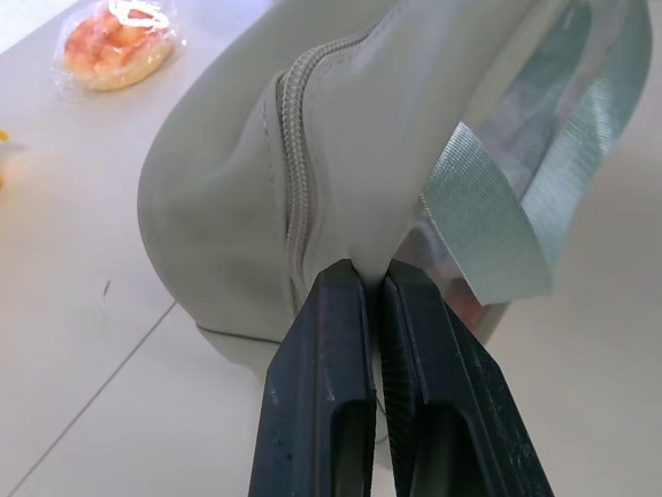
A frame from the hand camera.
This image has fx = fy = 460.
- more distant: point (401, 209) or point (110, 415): point (110, 415)
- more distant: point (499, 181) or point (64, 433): point (64, 433)
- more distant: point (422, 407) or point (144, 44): point (144, 44)
